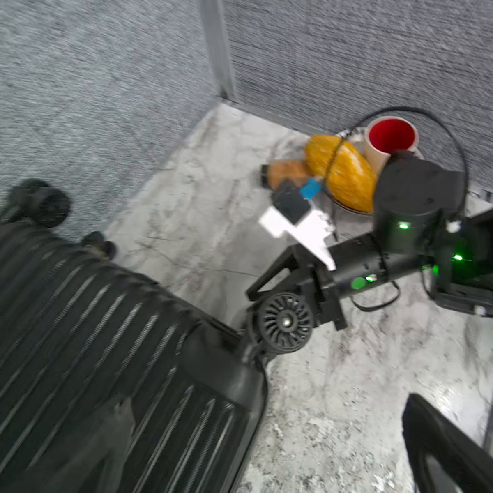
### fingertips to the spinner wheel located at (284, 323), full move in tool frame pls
Right by 0.9 inches, down by 2.8 inches and forward by 4.8 inches

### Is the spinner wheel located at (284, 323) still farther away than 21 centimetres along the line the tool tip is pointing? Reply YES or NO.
NO

